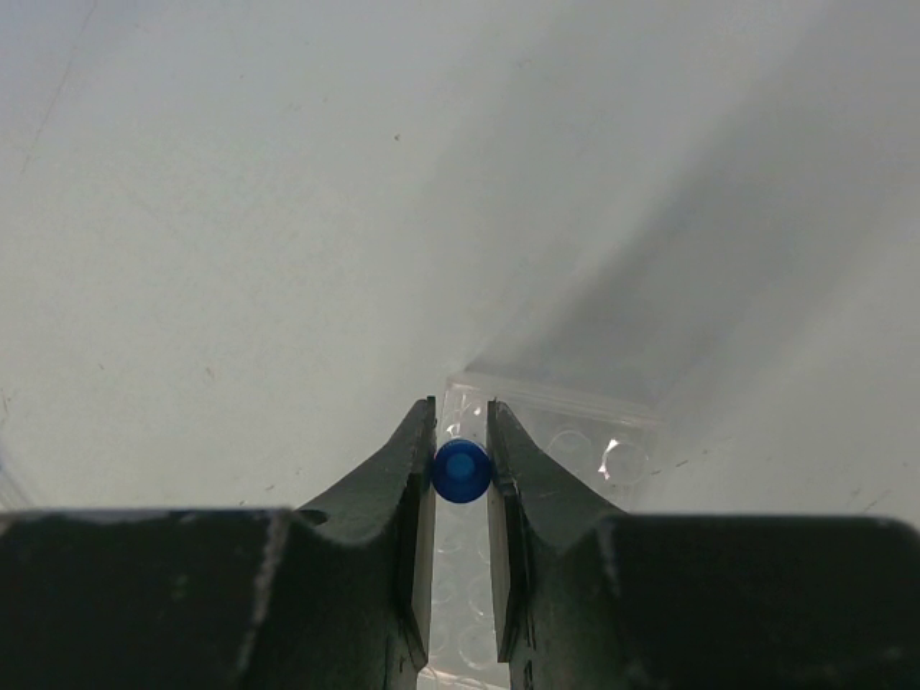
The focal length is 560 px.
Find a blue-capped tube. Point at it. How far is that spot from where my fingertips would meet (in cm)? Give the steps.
Where the fingertips would meet: at (461, 412), depth ~ 14.9 cm
Blue-capped tube: at (462, 470), depth ~ 10.8 cm
Ahead = object depth - fingertip depth = 10.8 - 14.9 = -4.1 cm
Right of the fingertips ~ 0.0 cm
Down from the fingertips ~ 0.7 cm
Distance = sqrt(ahead**2 + right**2 + down**2) = sqrt((-4.1)**2 + 0.0**2 + 0.7**2) = 4.2 cm
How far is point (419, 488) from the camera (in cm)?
9.0
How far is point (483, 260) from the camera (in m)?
0.23
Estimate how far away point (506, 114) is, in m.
0.23
